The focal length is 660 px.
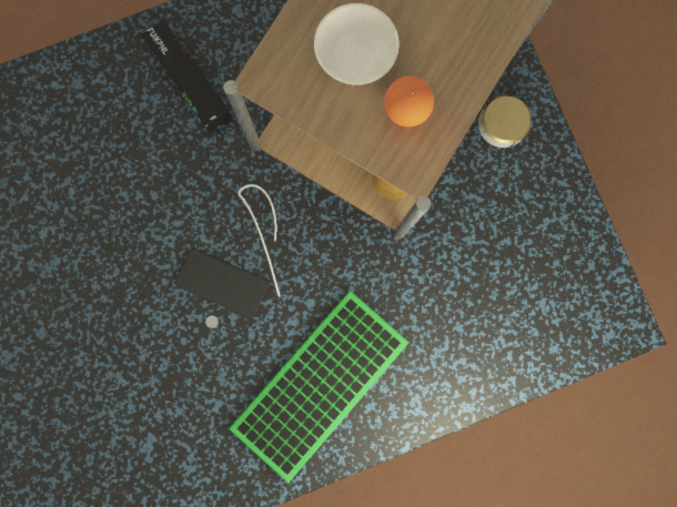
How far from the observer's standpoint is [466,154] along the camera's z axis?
3.770 feet

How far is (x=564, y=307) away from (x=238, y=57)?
27.89 inches

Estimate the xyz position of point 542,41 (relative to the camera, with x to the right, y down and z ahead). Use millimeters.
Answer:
(565, -588, 1845)

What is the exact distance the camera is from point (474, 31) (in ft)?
2.854

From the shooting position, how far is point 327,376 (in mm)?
1093

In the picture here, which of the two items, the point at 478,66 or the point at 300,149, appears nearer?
the point at 478,66

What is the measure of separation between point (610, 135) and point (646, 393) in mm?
695

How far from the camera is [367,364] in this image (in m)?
1.096

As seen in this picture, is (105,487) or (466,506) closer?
(105,487)

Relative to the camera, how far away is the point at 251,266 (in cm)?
112.4

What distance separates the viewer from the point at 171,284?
111.8 centimetres

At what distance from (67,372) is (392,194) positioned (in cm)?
61.4

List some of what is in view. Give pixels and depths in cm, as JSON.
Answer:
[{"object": "can", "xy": [504, 121], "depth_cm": 112.0}, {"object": "bowl", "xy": [356, 43], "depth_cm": 86.1}, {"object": "box", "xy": [185, 75], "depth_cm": 111.5}, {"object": "keyboard", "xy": [319, 386], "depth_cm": 109.1}]

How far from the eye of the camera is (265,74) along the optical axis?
33.83 inches

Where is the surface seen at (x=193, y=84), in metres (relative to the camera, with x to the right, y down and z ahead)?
(-0.243, -0.284, 1.113)

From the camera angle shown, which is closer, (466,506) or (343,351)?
(343,351)

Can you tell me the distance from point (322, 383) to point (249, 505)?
231 millimetres

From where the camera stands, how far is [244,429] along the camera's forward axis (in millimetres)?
1080
